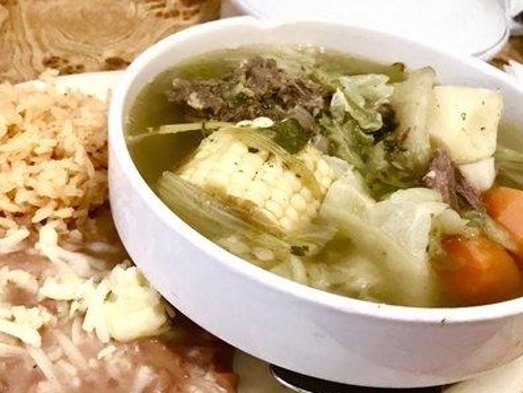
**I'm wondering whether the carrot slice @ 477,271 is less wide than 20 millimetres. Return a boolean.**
false

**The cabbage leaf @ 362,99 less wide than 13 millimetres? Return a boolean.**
false

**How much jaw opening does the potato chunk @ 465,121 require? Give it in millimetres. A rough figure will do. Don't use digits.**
thirty millimetres

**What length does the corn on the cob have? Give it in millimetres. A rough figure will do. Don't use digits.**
fifty-three millimetres

